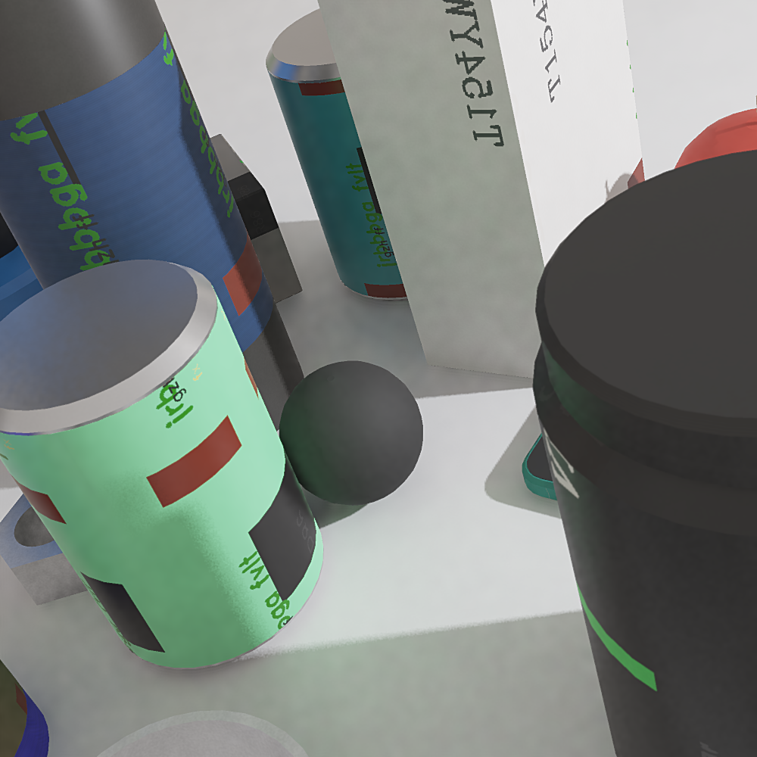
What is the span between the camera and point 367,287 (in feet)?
1.512

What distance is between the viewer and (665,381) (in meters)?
0.170

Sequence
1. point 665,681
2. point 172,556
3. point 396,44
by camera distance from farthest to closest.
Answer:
point 396,44 → point 172,556 → point 665,681

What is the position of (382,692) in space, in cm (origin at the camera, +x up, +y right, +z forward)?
(-9.1, 0.1, 31.3)

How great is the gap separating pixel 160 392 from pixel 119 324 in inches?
1.19

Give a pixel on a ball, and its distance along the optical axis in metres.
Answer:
[351, 432], 0.343 metres

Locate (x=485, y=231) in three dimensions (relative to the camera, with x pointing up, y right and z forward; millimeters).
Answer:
(50, 36, 364)

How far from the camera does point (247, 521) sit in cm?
31.1

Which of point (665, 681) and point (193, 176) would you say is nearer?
point (665, 681)

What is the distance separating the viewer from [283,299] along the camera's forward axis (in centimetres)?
48.8

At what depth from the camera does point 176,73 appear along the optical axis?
0.351 meters

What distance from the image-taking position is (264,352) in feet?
1.324

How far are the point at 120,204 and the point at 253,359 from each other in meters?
0.082

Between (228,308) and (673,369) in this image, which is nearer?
(673,369)

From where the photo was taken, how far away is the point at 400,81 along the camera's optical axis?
33.9 cm

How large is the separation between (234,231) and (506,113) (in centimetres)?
10.9

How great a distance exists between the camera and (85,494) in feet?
0.936

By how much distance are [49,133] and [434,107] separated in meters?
0.118
